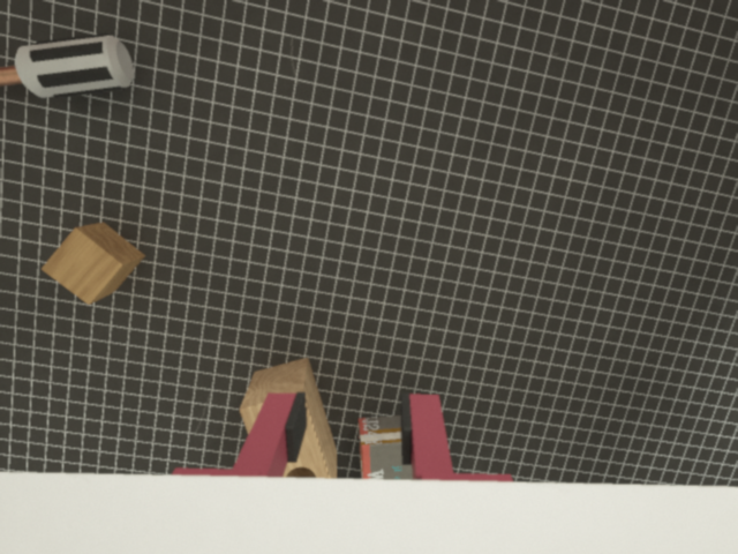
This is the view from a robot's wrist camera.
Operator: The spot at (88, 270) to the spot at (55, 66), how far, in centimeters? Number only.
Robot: 10.1
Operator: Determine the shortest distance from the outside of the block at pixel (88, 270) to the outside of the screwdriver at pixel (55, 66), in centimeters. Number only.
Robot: 6.6
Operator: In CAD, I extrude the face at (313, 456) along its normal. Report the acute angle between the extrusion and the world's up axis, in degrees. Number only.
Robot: 0
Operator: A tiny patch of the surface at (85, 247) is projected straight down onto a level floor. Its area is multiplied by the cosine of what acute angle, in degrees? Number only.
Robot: 0
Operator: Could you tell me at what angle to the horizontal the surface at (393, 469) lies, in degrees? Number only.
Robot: 0
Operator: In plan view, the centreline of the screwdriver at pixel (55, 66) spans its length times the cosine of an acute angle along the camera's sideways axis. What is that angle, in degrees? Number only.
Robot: 8
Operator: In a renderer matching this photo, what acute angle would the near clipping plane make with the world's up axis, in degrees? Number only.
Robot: 77
